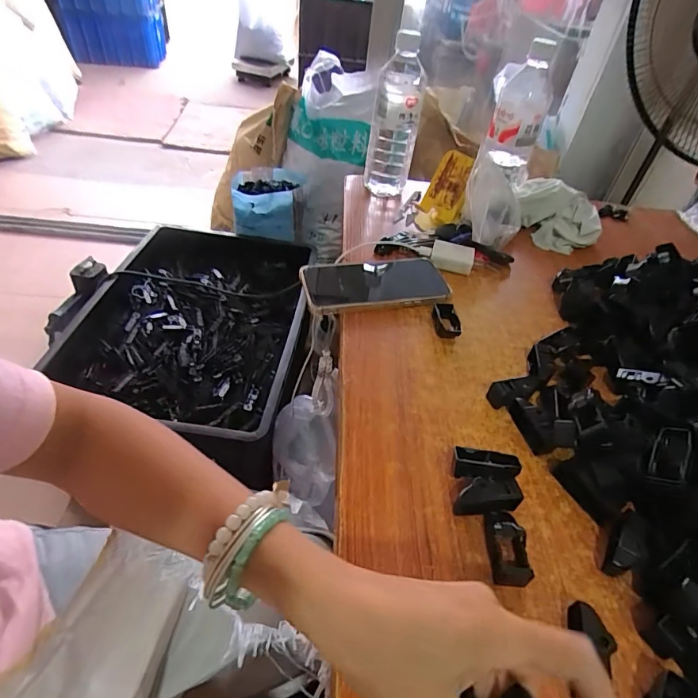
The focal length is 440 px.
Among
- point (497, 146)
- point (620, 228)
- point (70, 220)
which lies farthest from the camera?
point (70, 220)

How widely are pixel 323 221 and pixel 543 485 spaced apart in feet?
3.47

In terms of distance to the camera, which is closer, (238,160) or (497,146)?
(497,146)

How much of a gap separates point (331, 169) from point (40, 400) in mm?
1096

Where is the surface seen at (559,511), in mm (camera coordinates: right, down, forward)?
(162, 125, 341)

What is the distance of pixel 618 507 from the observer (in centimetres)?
32.8

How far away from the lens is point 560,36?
155.0cm

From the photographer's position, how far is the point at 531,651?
0.18 m

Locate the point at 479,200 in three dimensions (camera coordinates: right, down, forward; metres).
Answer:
(0.190, -0.216, 0.644)

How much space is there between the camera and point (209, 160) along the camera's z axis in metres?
2.24

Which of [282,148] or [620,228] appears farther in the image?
[282,148]

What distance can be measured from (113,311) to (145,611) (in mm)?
771

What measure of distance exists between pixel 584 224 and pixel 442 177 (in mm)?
218

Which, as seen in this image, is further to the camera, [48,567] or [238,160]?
[238,160]

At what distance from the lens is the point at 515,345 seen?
47.8cm

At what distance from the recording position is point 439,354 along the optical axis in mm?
455

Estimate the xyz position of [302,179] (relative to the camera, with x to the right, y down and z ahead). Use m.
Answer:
(-0.128, -0.467, 1.223)

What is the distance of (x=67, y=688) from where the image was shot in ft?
0.91

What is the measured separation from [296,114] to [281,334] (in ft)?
2.24

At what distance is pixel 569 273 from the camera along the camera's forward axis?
0.56 m

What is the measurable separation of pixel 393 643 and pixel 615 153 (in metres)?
1.84

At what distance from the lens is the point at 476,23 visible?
2.25 m

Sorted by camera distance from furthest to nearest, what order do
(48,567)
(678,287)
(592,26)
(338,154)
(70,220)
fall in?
(70,220), (592,26), (338,154), (678,287), (48,567)
